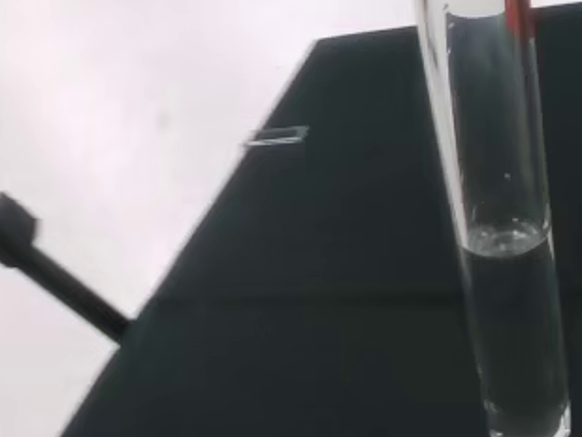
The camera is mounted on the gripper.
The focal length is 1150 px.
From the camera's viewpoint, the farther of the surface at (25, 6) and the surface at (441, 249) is the surface at (25, 6).
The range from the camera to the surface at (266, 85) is 7.1 ft.
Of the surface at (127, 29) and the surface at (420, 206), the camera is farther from the surface at (127, 29).
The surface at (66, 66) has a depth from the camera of 8.3 ft.
